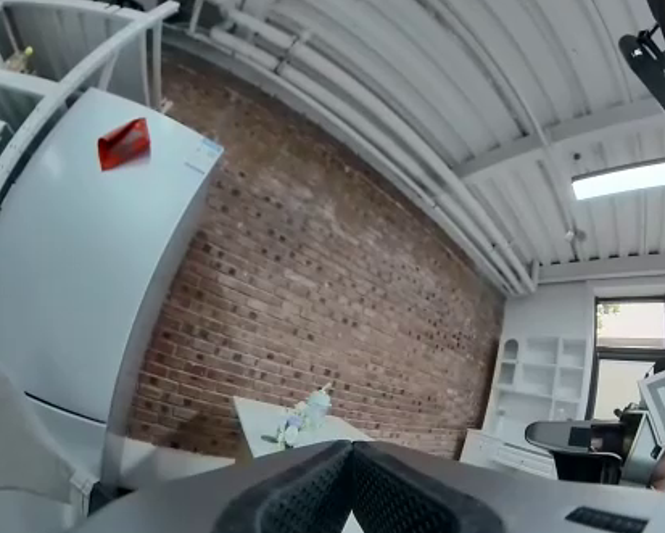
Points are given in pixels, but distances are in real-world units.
Q: I'm wondering how far pixel (231,343) is from pixel (174,363).
A: around 30 centimetres
Q: Let me know whether pixel (511,348) is farther from the camera than 100 centimetres.
A: yes
Q: Is pixel (174,363) nearer to the point the photo was taken from than pixel (464,240)?
A: yes
Q: What's the z-distance of pixel (173,289) from the camera?
A: around 109 centimetres
Q: Tell me the distance between pixel (173,289) and pixel (382,169).
A: around 172 centimetres
Q: Depth estimate for pixel (382,169), please.
A: around 198 centimetres
